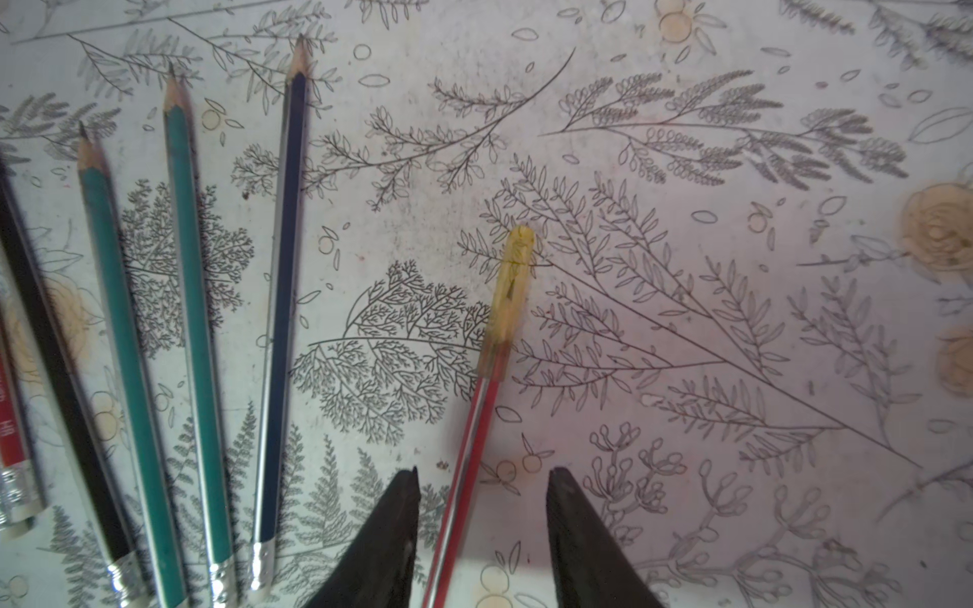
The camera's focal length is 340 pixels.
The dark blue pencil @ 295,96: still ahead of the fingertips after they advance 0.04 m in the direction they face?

Yes

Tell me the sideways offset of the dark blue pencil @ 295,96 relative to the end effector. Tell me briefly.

Estimate: 0.067 m to the left.

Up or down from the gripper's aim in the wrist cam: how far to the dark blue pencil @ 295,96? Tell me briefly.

Moving 0.094 m up aligns it.

